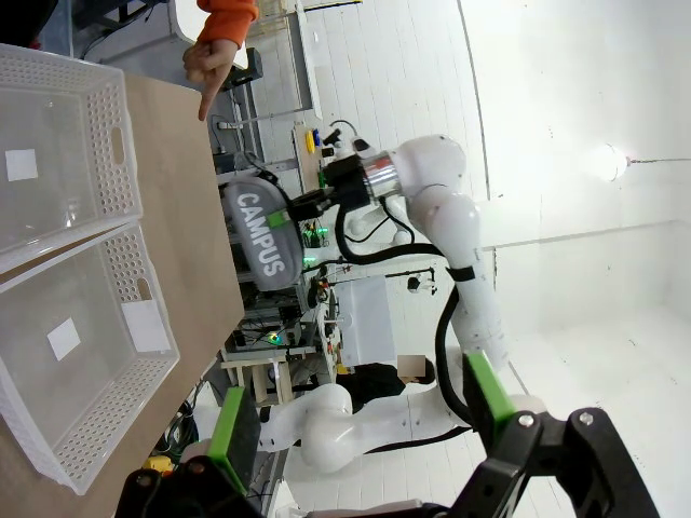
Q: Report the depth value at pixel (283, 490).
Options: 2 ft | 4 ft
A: 4 ft
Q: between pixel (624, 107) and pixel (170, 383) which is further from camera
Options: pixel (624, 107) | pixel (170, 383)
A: pixel (624, 107)
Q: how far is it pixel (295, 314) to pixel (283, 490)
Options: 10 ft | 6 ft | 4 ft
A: 6 ft
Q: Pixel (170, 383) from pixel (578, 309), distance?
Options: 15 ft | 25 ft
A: 15 ft
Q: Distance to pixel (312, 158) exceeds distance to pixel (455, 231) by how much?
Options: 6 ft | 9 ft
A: 6 ft
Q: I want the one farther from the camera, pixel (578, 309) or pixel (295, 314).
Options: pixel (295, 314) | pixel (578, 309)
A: pixel (578, 309)
